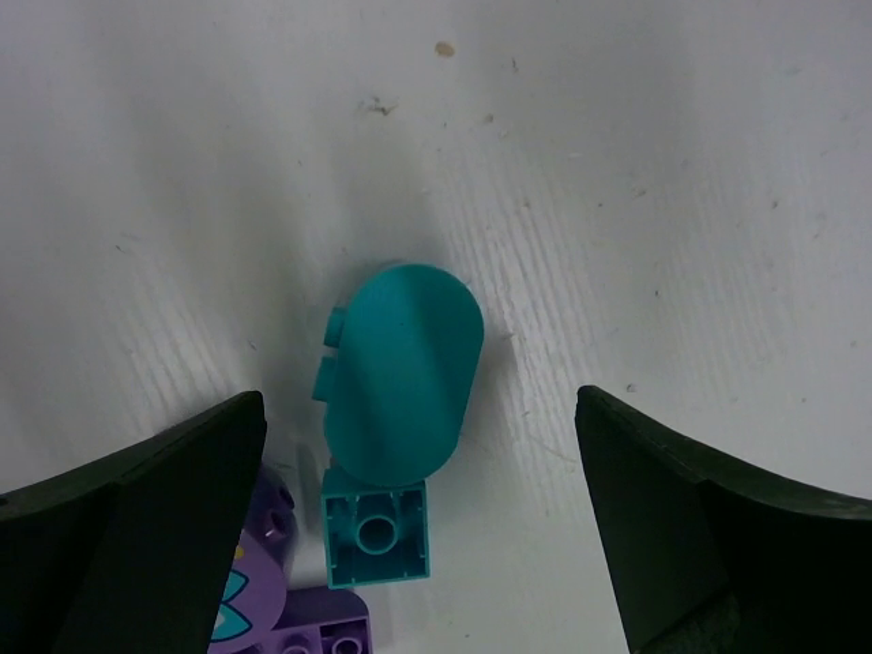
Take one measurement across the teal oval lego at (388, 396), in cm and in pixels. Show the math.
Real size ≈ 6.3 cm
Edge pixels: (367, 483), (422, 266)
Size in pixels = √((422 - 367)² + (483 - 266)²) = 224 px
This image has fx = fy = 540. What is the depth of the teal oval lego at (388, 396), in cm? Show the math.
Depth = focal length · real size / size in pixels = 540 · 6.3 / 224 = 15.2 cm
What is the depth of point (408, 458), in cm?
15.2
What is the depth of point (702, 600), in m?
0.077
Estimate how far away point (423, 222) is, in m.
0.173
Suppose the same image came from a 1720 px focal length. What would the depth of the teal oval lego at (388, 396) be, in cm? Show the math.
Depth = focal length · real size / size in pixels = 1720 · 6.3 / 224 = 48.4 cm
